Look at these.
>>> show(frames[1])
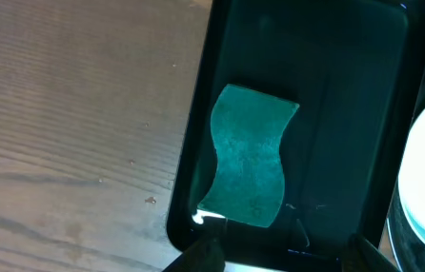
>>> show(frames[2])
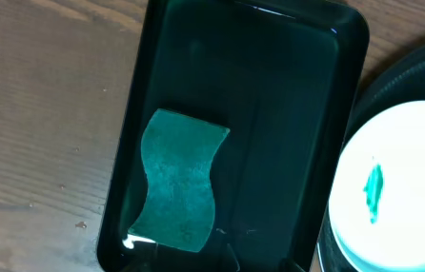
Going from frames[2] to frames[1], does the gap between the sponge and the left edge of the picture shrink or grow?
grow
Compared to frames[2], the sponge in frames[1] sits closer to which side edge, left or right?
right
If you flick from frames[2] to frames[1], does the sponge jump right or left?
right
